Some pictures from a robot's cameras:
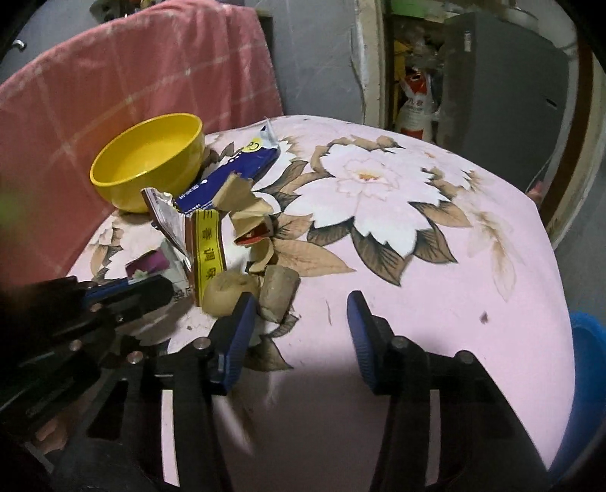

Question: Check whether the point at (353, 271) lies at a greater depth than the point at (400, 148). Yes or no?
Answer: no

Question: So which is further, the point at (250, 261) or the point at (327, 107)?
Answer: point at (327, 107)

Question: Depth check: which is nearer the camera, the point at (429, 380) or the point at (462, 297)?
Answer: point at (429, 380)

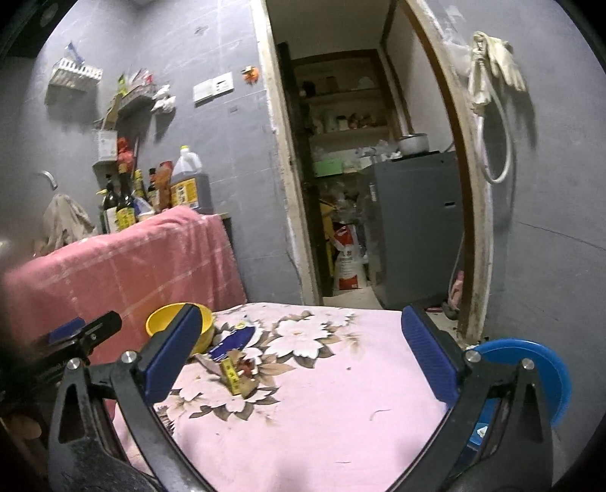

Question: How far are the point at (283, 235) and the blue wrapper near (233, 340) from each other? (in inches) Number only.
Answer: 18

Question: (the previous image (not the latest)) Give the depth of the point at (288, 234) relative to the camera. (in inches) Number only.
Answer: 6

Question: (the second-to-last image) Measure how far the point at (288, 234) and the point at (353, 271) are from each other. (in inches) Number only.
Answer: 2

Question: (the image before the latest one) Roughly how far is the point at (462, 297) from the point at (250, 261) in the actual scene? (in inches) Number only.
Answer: 5

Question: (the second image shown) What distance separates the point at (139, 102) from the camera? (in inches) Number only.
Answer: 28

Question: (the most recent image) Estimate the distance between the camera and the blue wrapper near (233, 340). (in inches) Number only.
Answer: 15

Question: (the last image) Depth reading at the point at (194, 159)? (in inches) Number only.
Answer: 26

